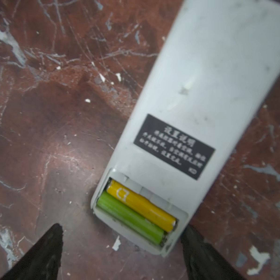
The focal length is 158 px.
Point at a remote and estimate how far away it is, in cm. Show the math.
Pixel: (204, 97)
Edges: (144, 86), (238, 141)
Apparent size = sqrt((238 - 144)^2 + (141 - 86)^2) = 109 px
True size ≈ 5.2 cm
Distance from the camera = focal length * true size / apparent size = 158 * 5.2 / 109 = 7.5 cm
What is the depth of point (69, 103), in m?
0.11
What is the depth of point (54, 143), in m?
0.12
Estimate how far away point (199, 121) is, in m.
0.08
